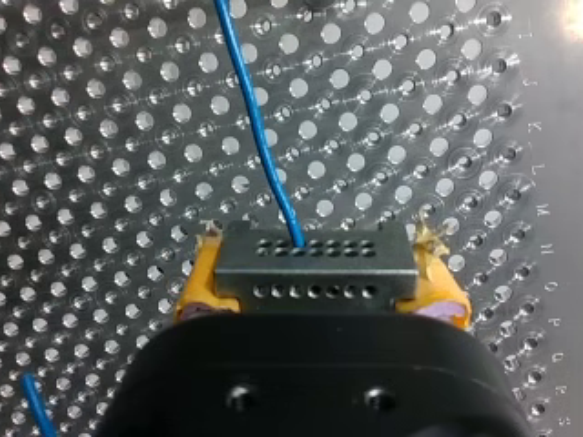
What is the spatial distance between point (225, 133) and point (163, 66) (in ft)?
0.143

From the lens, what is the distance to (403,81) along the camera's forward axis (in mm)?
253

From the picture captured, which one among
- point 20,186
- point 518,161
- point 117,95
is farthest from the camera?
point 20,186

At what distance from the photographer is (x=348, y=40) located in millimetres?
252

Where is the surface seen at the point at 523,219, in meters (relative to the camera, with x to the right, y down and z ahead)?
(0.113, 0.000, 0.263)

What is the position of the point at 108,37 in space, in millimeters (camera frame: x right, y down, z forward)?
(-89, -88, 271)

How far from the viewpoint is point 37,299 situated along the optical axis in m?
0.324

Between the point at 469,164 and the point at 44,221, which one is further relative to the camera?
the point at 44,221

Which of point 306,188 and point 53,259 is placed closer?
point 306,188

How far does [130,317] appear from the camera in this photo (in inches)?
12.49

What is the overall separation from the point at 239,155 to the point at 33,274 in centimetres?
14.3

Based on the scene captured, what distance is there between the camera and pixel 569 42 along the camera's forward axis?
0.236 meters

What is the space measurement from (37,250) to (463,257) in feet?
0.767

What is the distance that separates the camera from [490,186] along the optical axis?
260 mm

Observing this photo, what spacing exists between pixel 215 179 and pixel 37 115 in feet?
0.322

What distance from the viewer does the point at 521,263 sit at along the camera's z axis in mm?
269

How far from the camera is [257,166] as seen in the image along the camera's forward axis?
27.8 centimetres

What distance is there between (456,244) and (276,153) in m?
0.102

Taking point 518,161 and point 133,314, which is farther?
point 133,314

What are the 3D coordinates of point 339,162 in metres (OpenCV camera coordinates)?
(0.024, -0.028, 0.270)

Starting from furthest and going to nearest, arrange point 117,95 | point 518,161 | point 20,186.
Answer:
point 20,186 → point 117,95 → point 518,161

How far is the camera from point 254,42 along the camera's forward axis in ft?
0.853
